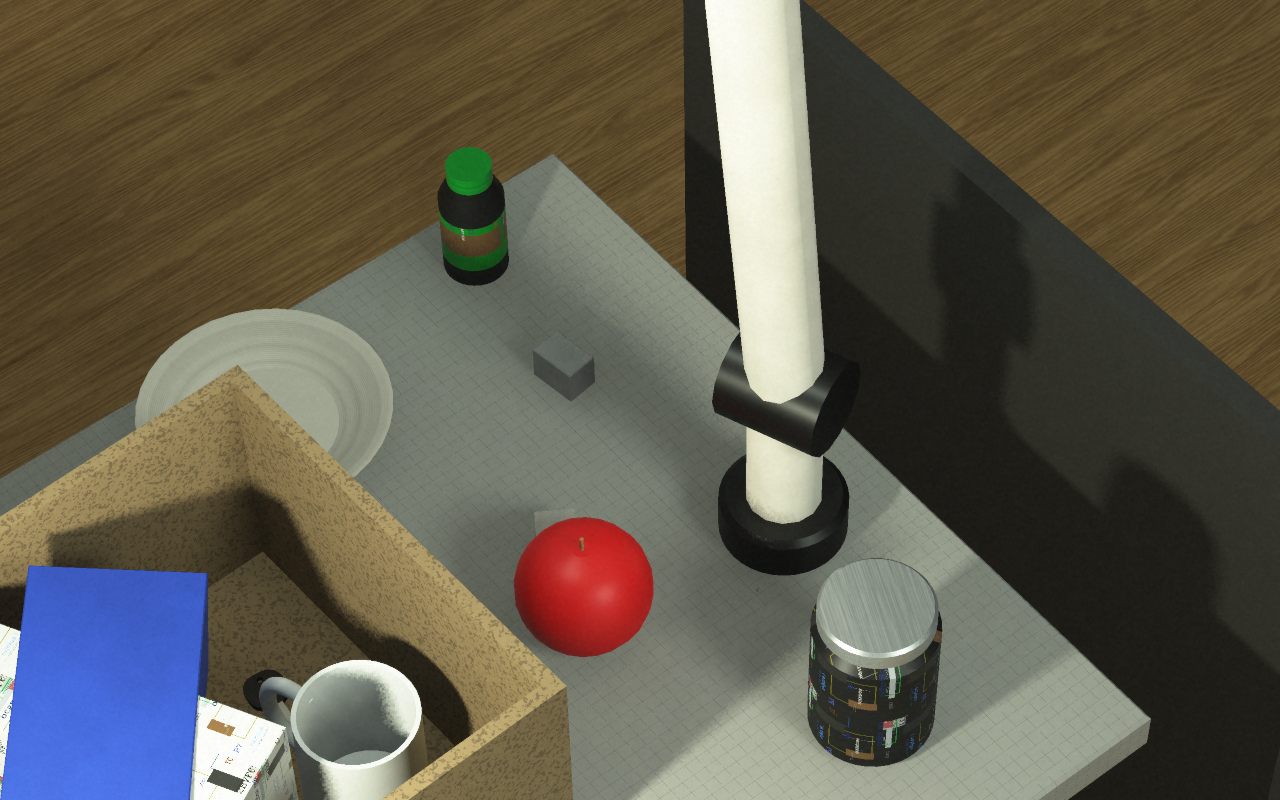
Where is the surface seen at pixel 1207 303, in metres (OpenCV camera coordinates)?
(0.501, -0.085, 3.108)

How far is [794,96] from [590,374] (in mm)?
473

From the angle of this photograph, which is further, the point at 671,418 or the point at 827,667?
the point at 671,418

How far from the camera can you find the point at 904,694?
2019mm

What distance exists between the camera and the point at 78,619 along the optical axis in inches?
76.83

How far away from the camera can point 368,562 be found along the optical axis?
2.034 m

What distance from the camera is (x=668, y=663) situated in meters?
2.128

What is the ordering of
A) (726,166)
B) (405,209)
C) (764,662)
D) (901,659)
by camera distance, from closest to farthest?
(726,166), (901,659), (764,662), (405,209)

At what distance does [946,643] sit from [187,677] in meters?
0.478

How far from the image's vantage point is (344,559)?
6.777ft

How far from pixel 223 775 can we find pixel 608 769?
0.277 m

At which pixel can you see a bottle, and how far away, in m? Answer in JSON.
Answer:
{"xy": [472, 219], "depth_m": 2.265}

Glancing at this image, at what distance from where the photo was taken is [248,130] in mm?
3256

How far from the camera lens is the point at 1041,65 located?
329.1 centimetres

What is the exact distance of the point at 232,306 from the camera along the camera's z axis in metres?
3.125

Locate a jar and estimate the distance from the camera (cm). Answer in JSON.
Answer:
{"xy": [874, 662], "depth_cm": 199.3}

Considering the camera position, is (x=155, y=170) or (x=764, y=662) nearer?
(x=764, y=662)

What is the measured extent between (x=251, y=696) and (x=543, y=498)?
22.9cm

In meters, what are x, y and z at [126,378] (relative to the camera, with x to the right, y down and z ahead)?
(-0.449, -0.019, 3.076)
